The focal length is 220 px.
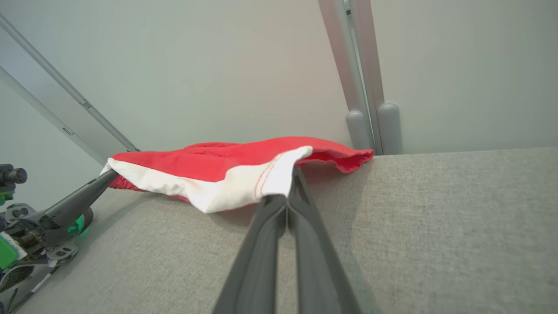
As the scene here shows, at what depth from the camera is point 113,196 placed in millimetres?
351

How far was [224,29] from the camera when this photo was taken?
41.5 centimetres

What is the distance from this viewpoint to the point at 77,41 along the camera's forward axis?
0.564 m

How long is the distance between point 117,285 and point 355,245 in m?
0.206

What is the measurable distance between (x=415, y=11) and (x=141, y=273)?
46.0cm

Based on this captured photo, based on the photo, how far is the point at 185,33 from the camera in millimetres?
448

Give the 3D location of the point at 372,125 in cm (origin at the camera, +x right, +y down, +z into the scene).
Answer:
(19.8, -6.3, 44.6)

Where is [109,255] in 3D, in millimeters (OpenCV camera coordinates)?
(-181, 108, 226)

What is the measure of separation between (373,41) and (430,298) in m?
0.362

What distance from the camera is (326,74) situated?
1.334ft

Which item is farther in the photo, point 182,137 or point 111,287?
point 182,137

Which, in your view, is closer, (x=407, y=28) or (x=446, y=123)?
(x=407, y=28)

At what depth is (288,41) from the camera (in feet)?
1.277

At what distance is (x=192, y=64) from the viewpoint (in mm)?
496

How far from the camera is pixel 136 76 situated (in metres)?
0.586

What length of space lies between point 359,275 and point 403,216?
2.03 inches

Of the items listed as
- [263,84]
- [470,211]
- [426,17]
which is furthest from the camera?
[263,84]

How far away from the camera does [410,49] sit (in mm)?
333

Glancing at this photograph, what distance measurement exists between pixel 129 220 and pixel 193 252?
0.143 m

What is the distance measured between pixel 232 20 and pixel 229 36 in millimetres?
32

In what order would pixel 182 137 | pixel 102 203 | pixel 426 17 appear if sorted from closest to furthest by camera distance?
pixel 426 17 < pixel 102 203 < pixel 182 137

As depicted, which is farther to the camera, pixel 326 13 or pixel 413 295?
pixel 326 13

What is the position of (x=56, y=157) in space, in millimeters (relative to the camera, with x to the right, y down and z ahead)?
(-831, 8, 780)
